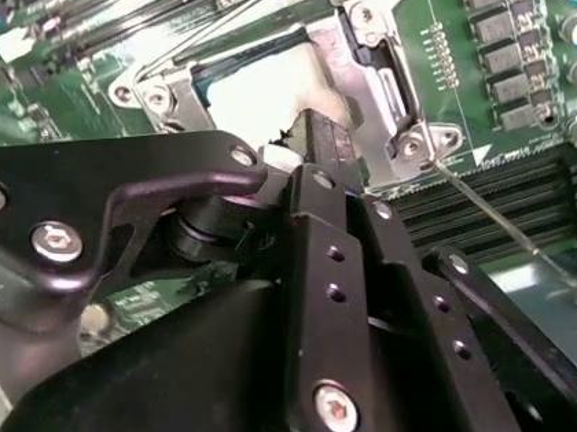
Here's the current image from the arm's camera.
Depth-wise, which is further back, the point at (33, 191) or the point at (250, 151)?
the point at (250, 151)
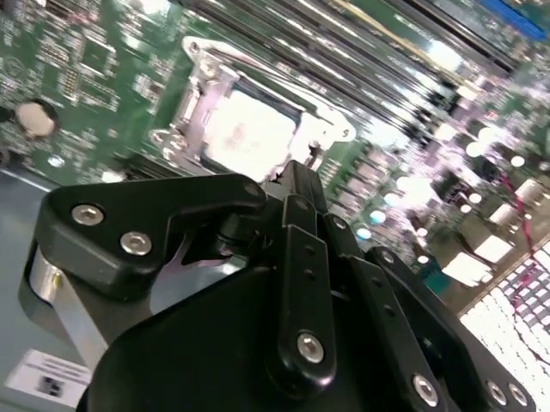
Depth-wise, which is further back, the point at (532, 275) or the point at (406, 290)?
the point at (532, 275)
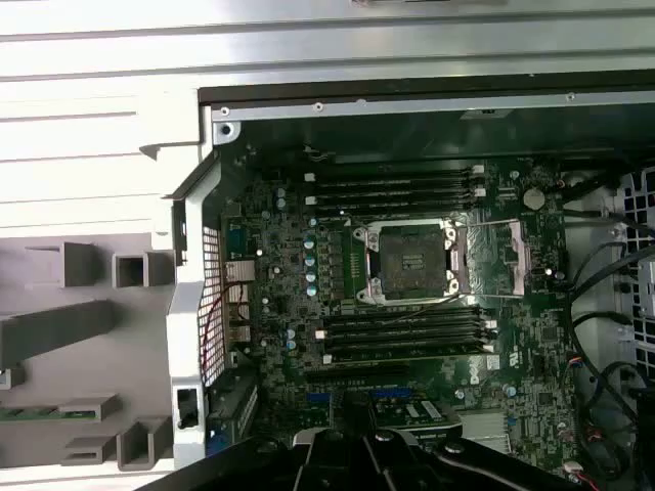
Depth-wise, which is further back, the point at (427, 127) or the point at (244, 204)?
the point at (244, 204)
